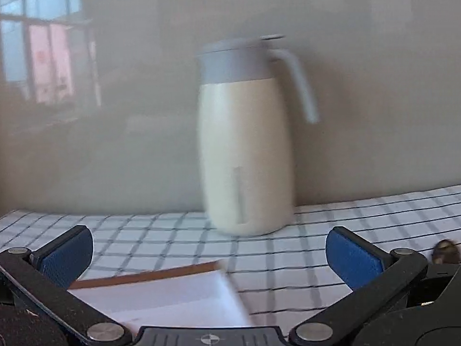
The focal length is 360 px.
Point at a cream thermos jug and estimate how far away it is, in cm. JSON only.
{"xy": [243, 138], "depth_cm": 46.9}
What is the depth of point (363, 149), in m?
0.56
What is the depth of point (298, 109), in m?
0.56
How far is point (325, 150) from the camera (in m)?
0.57
